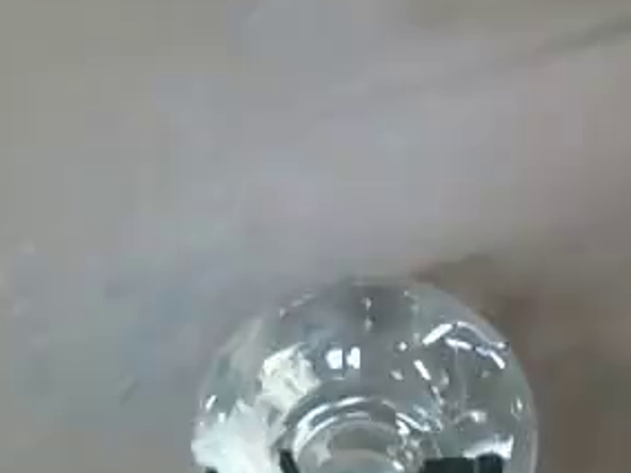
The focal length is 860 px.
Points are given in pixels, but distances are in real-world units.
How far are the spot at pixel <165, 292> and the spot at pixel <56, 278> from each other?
38 millimetres.

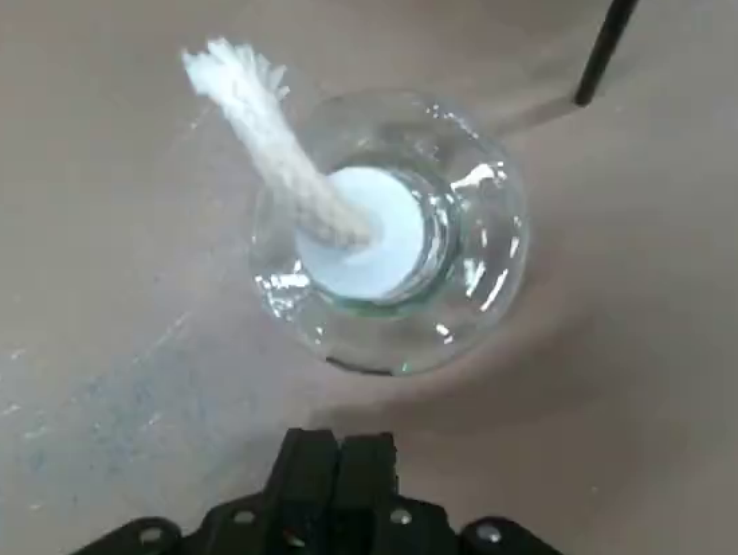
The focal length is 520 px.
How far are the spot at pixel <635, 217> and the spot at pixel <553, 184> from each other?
30 millimetres.

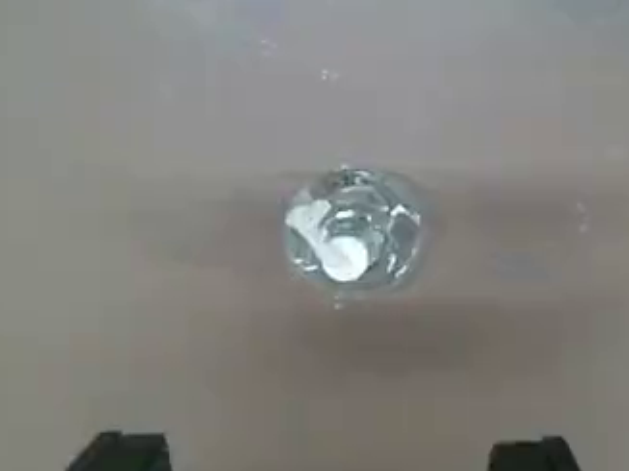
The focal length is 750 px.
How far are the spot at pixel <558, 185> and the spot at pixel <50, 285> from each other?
325 millimetres.

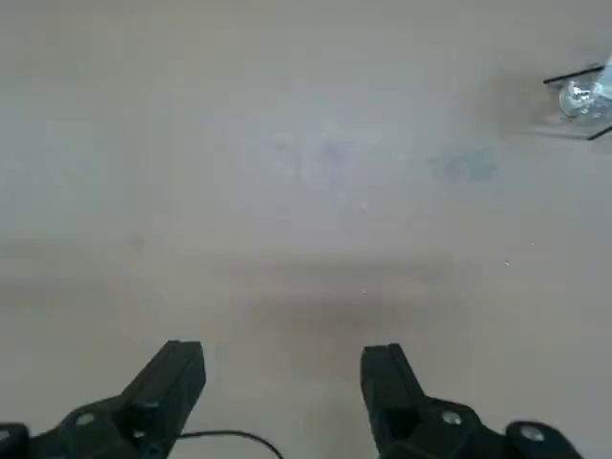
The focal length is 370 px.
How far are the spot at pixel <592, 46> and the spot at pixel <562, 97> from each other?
83 millimetres.

